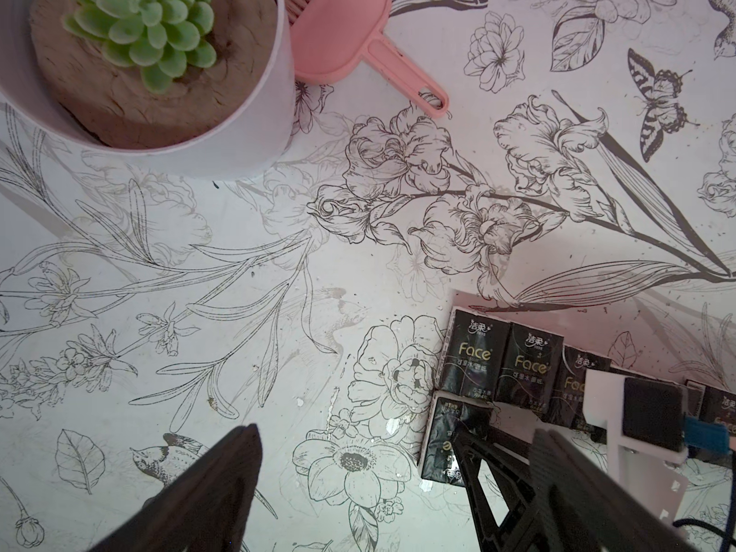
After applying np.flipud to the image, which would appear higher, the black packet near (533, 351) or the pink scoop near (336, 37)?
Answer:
The black packet.
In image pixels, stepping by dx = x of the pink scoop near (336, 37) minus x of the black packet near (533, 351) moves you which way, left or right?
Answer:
Left.
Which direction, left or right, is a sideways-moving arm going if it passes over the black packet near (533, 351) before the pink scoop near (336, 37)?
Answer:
Left.
